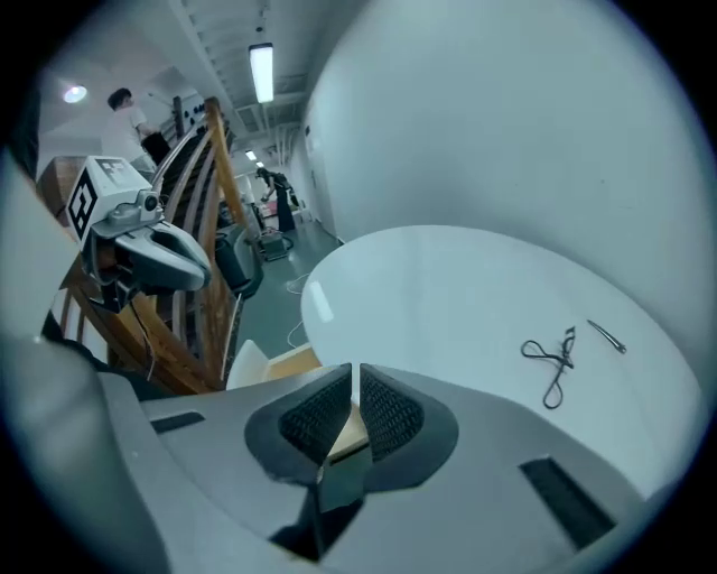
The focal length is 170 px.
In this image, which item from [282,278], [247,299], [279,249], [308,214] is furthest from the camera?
[308,214]

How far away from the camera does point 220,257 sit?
131.5cm

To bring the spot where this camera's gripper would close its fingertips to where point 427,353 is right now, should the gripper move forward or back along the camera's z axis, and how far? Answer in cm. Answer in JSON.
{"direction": "forward", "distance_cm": 7.2}

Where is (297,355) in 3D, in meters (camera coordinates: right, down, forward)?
(-0.136, 0.157, 0.347)

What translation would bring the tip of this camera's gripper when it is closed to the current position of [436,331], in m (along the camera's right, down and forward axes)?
(0.105, 0.006, 0.093)

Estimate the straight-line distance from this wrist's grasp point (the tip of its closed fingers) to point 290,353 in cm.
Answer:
29.8

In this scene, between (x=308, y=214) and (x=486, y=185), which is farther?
(x=308, y=214)

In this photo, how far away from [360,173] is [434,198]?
2.741 feet

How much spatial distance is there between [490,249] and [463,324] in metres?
0.268

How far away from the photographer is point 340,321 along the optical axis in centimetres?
23.8

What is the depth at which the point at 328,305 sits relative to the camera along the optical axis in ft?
0.878

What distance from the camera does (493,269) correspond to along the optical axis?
281 millimetres

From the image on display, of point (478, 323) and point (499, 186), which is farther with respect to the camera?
point (499, 186)

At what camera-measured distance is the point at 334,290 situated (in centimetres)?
29.8

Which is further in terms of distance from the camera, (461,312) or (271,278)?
(271,278)

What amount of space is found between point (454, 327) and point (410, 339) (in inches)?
2.40

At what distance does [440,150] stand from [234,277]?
189.9cm

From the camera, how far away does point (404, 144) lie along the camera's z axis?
699 millimetres

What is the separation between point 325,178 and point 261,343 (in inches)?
86.56

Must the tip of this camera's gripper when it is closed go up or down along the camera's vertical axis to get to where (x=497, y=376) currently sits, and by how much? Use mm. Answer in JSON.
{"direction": "down", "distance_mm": 44}

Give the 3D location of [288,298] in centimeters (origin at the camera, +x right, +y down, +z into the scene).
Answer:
(-68.2, 13.5, 156.3)

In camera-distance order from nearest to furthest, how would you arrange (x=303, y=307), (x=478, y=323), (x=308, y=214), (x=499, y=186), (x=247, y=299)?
(x=478, y=323)
(x=303, y=307)
(x=499, y=186)
(x=247, y=299)
(x=308, y=214)

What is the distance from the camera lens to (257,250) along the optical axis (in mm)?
2102

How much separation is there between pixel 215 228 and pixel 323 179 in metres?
1.614

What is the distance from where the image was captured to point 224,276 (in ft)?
4.607

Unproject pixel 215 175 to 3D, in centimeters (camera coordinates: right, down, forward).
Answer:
(-167.1, -127.5, 141.0)

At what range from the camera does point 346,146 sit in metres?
1.273
